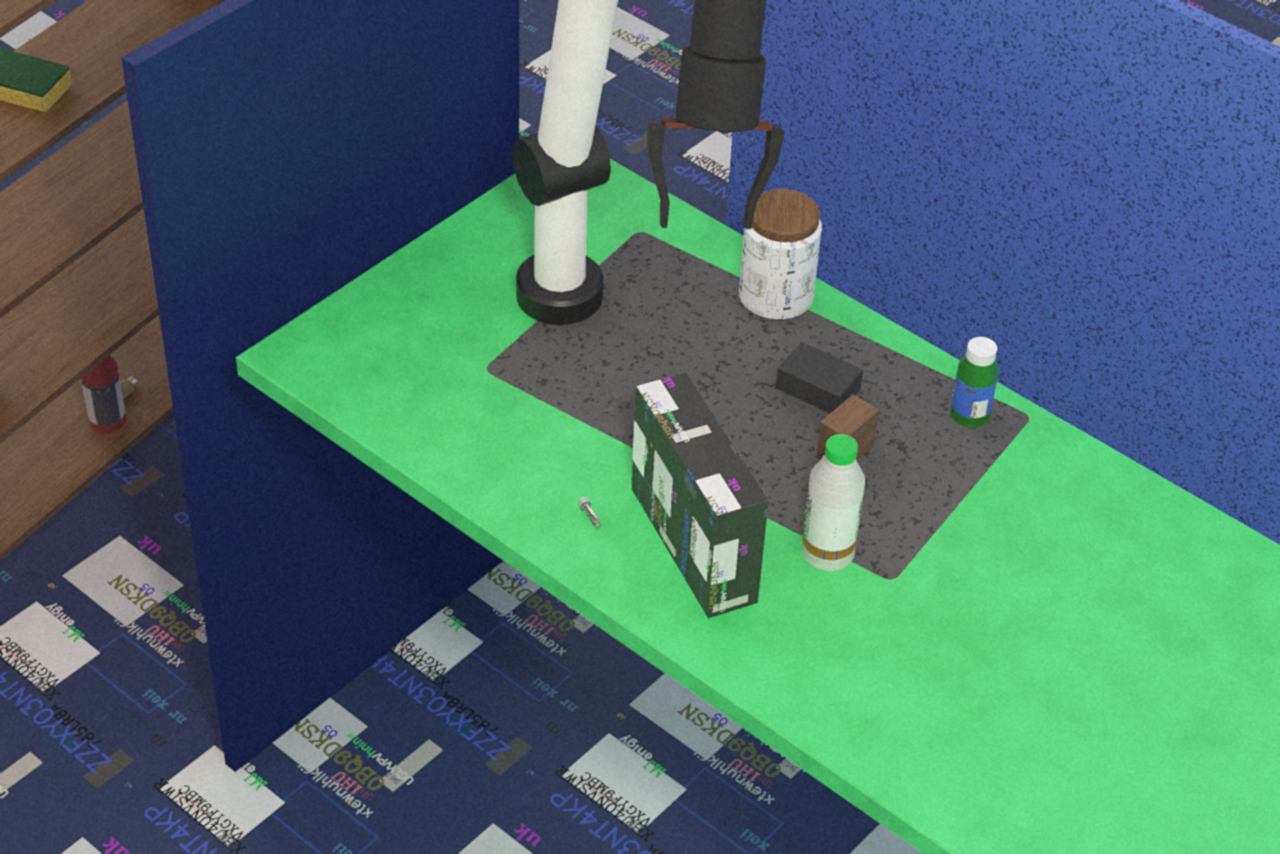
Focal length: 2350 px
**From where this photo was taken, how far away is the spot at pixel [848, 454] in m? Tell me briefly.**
Close to 2.25 m.

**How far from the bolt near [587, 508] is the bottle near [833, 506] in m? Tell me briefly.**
Best guess: 0.26 m.

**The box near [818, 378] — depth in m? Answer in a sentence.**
I'd say 2.50 m.

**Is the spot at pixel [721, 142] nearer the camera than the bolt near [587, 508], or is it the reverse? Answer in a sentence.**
The nearer one is the bolt near [587, 508].

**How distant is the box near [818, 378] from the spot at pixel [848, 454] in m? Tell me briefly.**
0.26 m

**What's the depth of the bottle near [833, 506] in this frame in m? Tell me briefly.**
Roughly 2.28 m.

